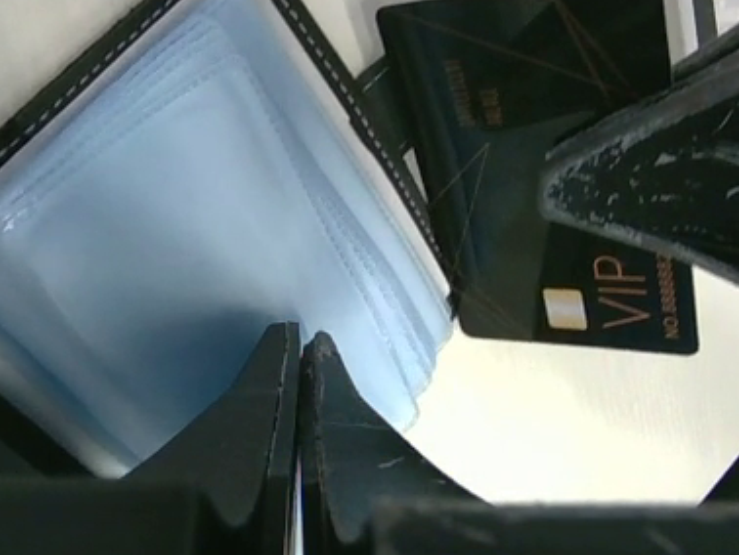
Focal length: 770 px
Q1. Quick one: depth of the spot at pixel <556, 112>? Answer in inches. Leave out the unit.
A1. 5.8

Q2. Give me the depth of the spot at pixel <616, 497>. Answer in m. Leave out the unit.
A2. 0.265

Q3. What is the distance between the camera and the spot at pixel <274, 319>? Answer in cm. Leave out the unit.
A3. 14.5

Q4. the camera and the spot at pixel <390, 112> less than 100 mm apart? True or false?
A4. False.

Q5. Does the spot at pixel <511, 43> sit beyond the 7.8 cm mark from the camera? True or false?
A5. True.

